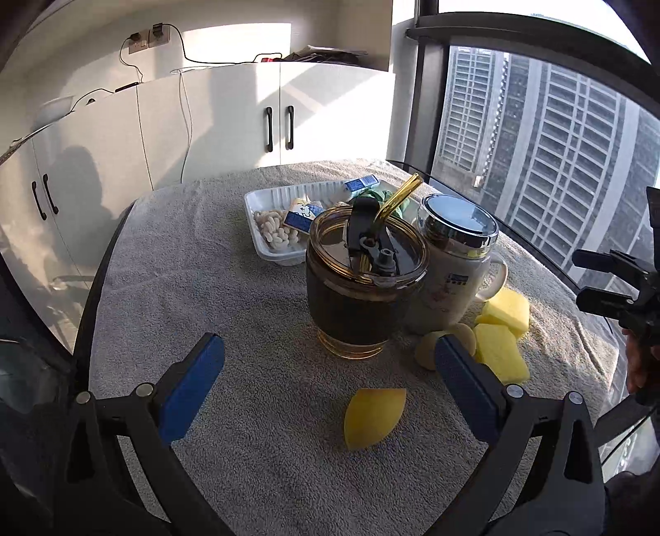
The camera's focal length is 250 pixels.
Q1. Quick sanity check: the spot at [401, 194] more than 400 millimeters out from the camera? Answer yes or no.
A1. No

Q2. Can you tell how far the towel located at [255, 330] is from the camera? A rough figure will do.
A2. About 236 millimeters

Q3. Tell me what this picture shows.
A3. A gripper with blue-padded jaws reaches over a table covered in grey cloth, which holds a dark tumbler with a gold straw, a white mug, a tray of small items and several yellow pieces.

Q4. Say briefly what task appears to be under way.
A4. A gripper seems to be about to pick up a yellow wedge-shaped object from a cloth-covered table.

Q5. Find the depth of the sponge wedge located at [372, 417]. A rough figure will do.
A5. About 147 millimeters

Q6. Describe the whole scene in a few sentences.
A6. A table draped in a grey cloth stands beside a large window that looks out on high-rise buildings. On it are a dark tumbler with a gold straw, a white mug with a shiny lid, a white tray of small items, and some yellow and beige pieces, with an open gripper in the foreground. White cabinets with black handles line the wall behind, and part of another black device and a hand show at the right edge.

